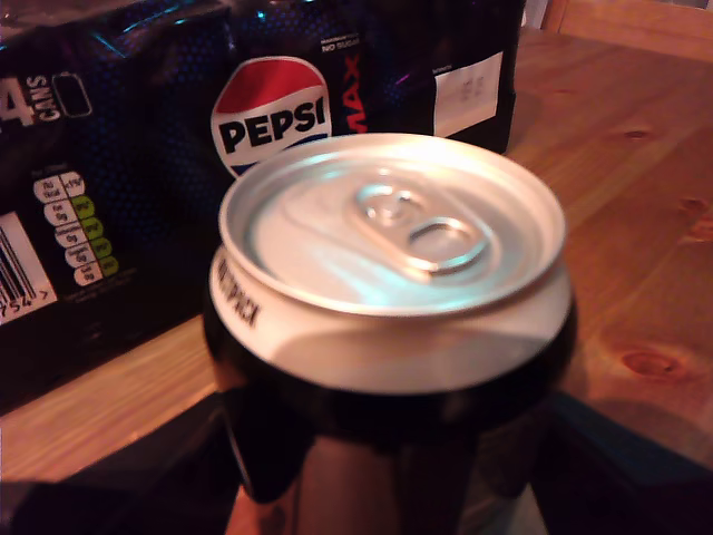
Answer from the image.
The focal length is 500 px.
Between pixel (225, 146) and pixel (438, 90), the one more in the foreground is pixel (225, 146).
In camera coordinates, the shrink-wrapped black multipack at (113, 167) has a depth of 174 mm.
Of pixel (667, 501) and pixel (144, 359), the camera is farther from pixel (144, 359).
